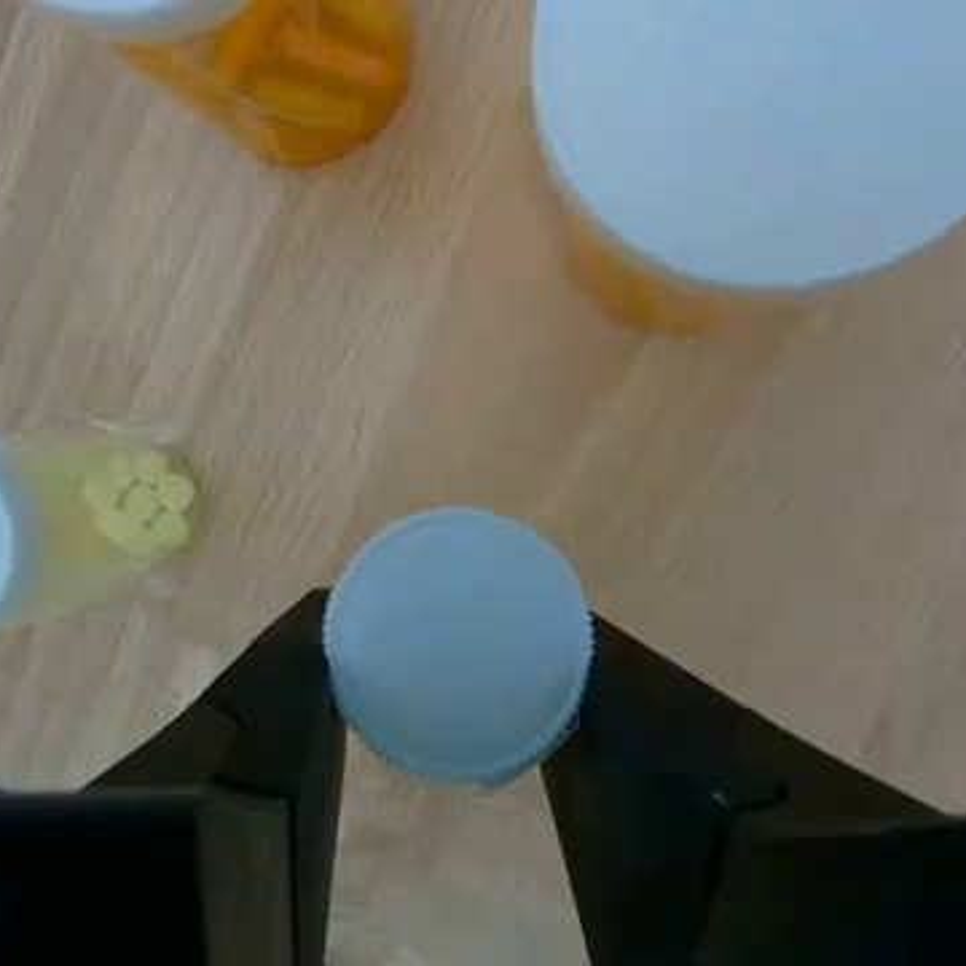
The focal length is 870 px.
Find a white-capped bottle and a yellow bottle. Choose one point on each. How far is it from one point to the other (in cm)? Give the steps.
White-capped bottle: at (457, 645), depth ≈ 8.5 cm
Yellow bottle: at (4, 527), depth ≈ 10.1 cm
Offset in the image plane ≈ 5.2 cm
Depth offset = 10.1 - 8.5 = 1.6 cm
Total distance = √(offset in the image plane² + depth offset²) = √(5.2² + 1.6²) = 5.4 cm
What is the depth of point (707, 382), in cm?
14.3
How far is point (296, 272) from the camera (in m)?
0.155
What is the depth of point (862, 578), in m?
0.140
